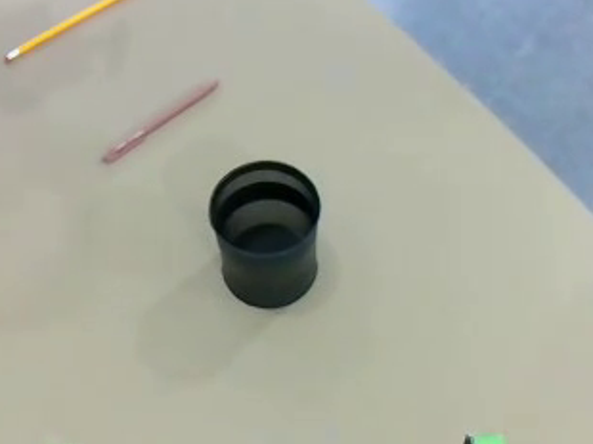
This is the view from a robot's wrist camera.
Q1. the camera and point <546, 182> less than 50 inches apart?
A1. yep

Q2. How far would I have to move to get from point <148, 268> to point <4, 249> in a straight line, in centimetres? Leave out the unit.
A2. 14.3

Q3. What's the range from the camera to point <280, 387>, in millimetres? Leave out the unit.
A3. 544

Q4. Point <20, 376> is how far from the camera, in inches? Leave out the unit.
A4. 21.6

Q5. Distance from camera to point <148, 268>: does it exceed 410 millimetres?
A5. yep

